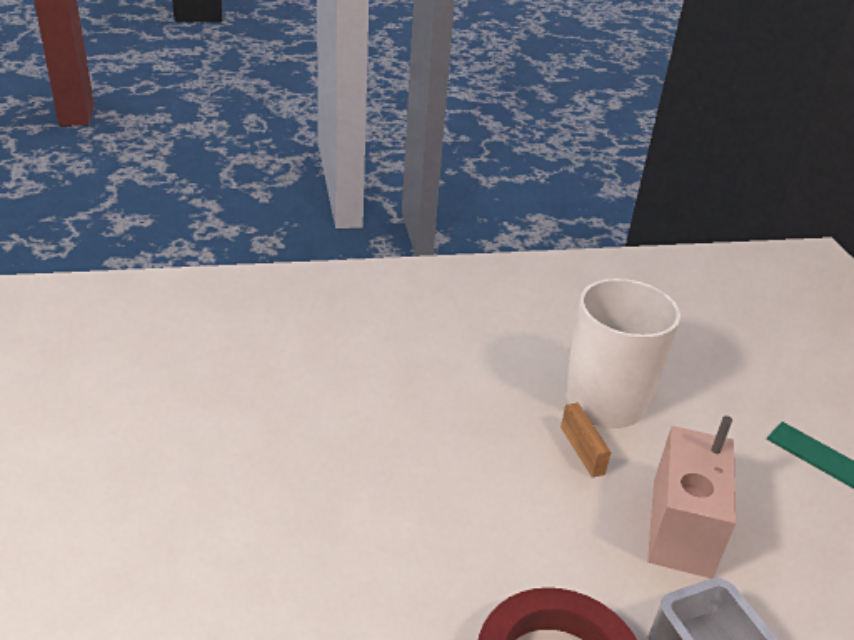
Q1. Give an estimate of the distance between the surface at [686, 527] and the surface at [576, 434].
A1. Approx. 13.9 centimeters.

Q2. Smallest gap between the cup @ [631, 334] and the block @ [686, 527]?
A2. Approx. 5.9 centimeters.

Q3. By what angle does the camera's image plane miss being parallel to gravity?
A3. Approx. 37 degrees.

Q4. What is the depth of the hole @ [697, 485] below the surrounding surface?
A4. Approx. 1.5 centimeters.

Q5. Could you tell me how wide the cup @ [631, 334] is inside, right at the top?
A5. Approx. 7.8 centimeters.

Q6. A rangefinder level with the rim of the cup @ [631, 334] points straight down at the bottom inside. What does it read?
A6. Approx. 10.5 centimeters.

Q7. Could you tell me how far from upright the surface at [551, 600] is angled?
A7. Approx. 87 degrees.

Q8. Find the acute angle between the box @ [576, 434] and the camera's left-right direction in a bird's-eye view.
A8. Approx. 72 degrees.

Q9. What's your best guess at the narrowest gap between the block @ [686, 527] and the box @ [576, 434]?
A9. Approx. 4.0 centimeters.

